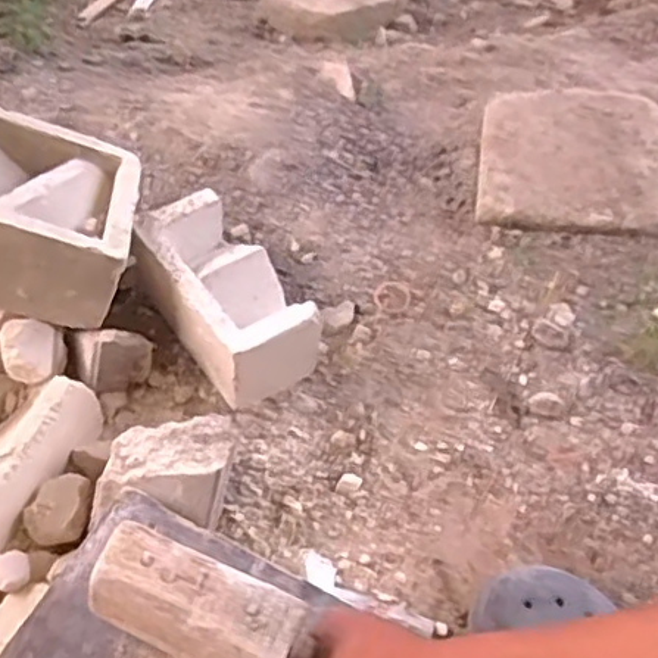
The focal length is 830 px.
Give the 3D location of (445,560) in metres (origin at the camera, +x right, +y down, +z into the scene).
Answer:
(0.100, 0.204, 0.733)

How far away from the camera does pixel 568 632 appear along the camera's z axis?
0.438 metres

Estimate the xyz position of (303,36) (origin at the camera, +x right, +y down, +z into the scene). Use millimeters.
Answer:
(-47, -476, 1410)

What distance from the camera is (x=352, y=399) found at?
0.832m

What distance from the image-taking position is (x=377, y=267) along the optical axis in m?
0.926

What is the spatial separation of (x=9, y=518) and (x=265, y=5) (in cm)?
113.9

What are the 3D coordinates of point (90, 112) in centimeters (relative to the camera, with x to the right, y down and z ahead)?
(-30.7, -27.5, 106.0)

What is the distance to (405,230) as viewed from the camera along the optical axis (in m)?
0.961

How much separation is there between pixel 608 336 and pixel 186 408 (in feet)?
1.427

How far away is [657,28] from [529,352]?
2.049 ft

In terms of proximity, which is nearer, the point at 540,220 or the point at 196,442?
the point at 196,442

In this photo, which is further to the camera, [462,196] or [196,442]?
[462,196]

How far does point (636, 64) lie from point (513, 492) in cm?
68.1

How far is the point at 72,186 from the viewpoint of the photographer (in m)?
0.819

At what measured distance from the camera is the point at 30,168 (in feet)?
2.823

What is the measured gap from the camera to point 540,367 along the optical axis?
33.77 inches

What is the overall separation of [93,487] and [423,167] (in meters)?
0.566

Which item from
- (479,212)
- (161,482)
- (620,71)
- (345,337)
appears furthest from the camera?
(620,71)

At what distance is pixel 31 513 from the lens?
689mm

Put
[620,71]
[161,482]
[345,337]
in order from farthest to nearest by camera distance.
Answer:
1. [620,71]
2. [345,337]
3. [161,482]

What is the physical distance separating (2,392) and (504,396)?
49.2 cm

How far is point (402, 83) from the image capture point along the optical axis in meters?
1.175
